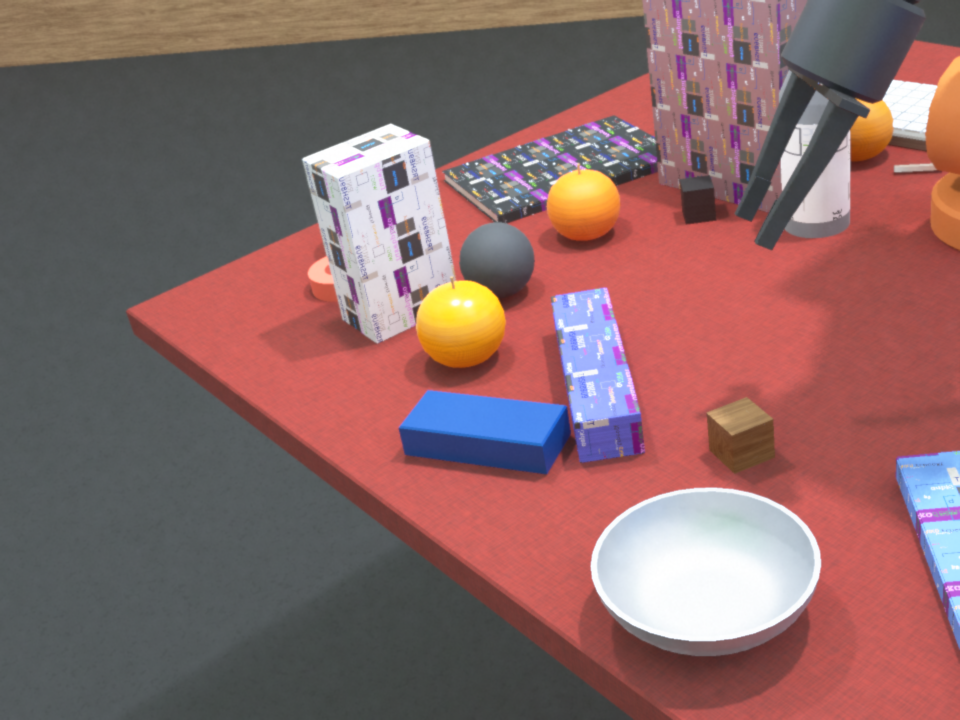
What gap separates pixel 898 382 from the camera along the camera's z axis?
0.885 metres

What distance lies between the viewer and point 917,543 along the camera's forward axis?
743 millimetres

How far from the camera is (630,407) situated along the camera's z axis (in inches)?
33.47

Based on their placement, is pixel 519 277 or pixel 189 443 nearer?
pixel 519 277

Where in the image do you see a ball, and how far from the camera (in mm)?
(497,258), 1043 mm

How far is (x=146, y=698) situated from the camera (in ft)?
5.553

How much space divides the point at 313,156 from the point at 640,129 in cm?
45.0

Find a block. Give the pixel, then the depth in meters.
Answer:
(741, 435), 0.813 meters

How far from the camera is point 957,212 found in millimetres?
1013

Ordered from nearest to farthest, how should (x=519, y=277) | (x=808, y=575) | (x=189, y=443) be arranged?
(x=808, y=575) < (x=519, y=277) < (x=189, y=443)

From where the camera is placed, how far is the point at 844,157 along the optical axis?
105.5cm

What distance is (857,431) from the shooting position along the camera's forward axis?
0.844 metres

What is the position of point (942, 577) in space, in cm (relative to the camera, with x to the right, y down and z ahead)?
(26.1, 12.3, 69.5)

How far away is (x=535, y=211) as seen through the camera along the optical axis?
1.220 m

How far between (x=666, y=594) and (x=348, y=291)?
17.32 inches

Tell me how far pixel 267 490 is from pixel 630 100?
97.0 cm

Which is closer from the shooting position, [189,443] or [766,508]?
[766,508]

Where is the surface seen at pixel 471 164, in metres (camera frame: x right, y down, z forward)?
(-0.009, -0.211, 1.325)

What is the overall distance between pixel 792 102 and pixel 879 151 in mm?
418
